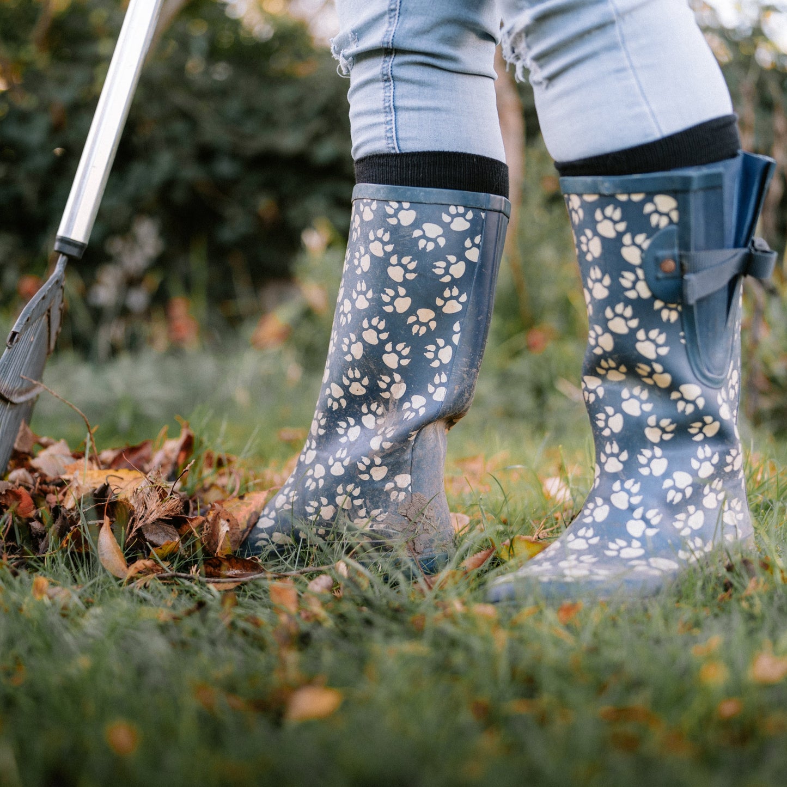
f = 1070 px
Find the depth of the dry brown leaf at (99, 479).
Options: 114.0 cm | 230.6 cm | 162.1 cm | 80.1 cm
114.0 cm
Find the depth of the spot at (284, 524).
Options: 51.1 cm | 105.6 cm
105.6 cm
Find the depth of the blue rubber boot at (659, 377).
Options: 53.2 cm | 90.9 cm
90.9 cm
